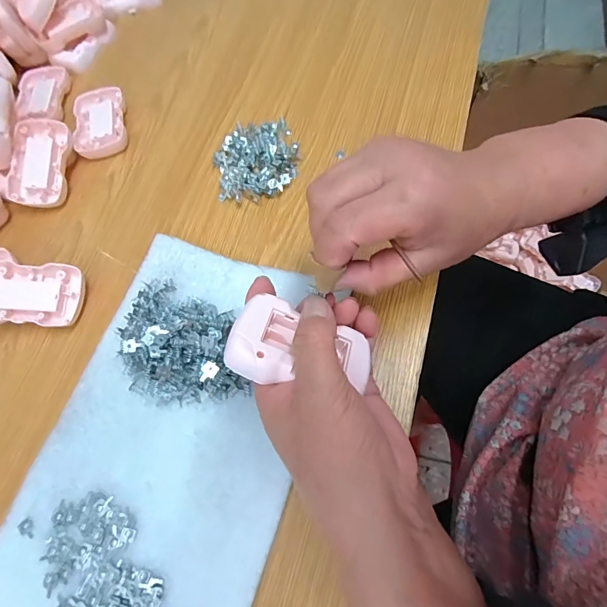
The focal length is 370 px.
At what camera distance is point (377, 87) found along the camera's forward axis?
0.414m

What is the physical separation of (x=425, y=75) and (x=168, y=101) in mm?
294

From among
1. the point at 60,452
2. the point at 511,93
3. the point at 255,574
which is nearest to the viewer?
the point at 255,574

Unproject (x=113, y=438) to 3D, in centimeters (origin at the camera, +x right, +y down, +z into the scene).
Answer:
(-14.6, 10.3, 28.8)

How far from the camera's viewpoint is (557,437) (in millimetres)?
263

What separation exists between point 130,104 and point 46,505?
413 mm

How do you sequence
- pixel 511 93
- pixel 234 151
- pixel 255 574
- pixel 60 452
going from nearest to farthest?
pixel 255 574, pixel 60 452, pixel 234 151, pixel 511 93

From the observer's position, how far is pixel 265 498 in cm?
25.9

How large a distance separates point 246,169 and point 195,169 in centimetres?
5.9

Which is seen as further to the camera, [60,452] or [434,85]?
[434,85]

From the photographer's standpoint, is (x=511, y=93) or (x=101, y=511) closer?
(x=101, y=511)

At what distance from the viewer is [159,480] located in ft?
0.894

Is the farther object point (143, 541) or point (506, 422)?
point (506, 422)

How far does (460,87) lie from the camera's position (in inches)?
15.69

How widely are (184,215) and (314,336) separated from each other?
23.0 centimetres

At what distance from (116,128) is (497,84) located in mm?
845

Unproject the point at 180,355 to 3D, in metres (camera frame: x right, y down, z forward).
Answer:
(-0.094, 0.039, 0.286)

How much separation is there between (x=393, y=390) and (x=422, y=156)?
170mm

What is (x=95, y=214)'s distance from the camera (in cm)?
37.8

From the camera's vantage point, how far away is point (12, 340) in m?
0.336

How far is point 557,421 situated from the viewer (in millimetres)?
267

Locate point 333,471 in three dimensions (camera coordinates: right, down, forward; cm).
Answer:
(1.4, 8.0, 17.8)

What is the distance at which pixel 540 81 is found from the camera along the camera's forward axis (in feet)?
2.758
